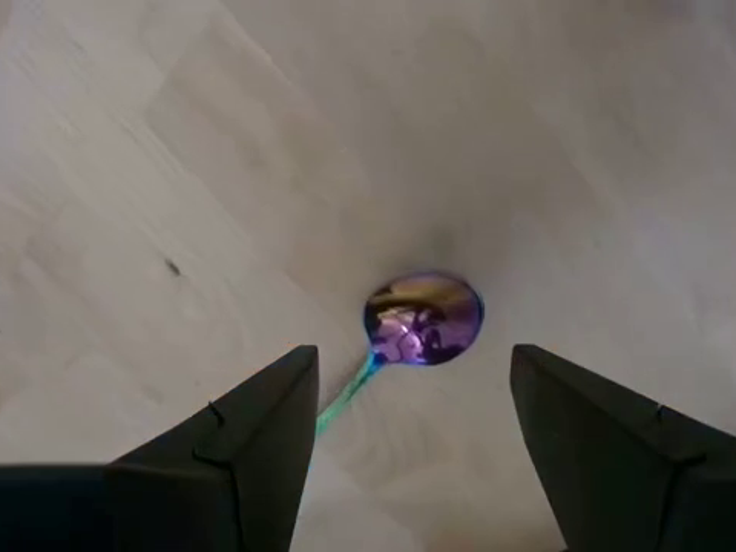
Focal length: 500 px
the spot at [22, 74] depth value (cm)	16.6
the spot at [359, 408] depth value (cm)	19.6
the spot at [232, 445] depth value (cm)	6.2
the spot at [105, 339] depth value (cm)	20.7
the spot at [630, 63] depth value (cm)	13.2
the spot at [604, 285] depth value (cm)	15.8
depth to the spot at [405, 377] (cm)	18.6
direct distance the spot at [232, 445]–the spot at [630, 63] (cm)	13.6
